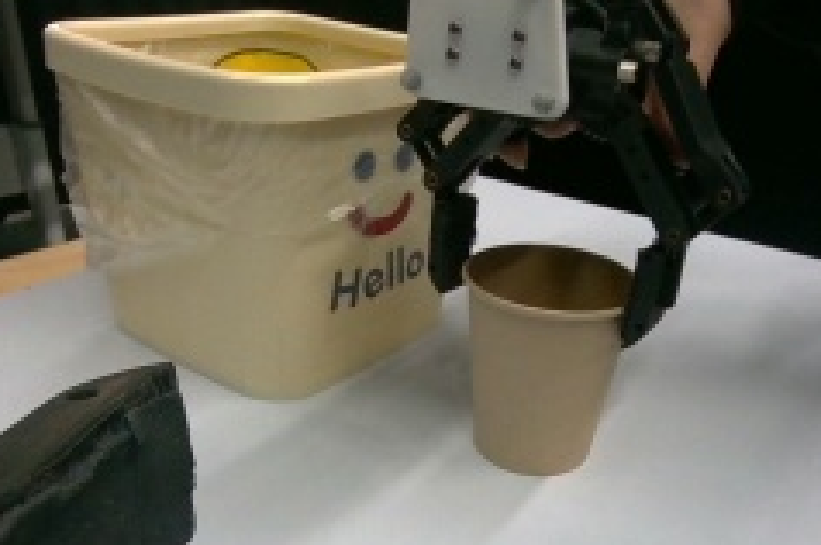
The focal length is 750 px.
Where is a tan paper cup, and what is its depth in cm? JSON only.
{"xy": [550, 291], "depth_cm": 34.3}
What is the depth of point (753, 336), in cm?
46.1
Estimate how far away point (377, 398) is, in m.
0.367
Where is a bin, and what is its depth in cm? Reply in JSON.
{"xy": [250, 201], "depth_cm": 30.6}
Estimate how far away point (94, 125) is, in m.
0.331
